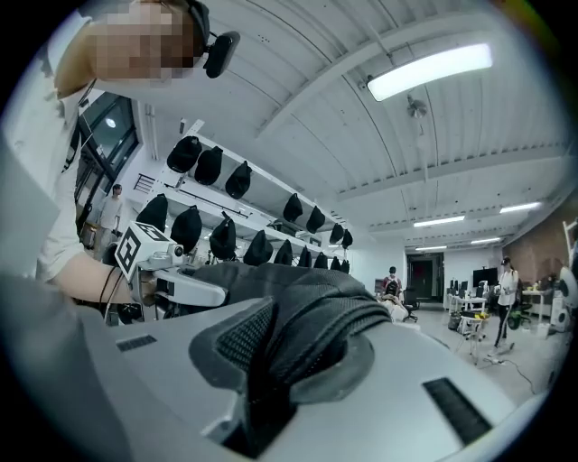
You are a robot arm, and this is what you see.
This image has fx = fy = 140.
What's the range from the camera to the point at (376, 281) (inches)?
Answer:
159.5 inches
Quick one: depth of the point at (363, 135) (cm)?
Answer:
140.0 centimetres
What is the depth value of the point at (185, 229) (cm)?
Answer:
54.0 centimetres
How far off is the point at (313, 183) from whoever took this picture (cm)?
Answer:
258.8 centimetres
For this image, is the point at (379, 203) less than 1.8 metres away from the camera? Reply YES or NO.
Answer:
NO
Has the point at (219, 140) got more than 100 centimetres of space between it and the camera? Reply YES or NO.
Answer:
YES
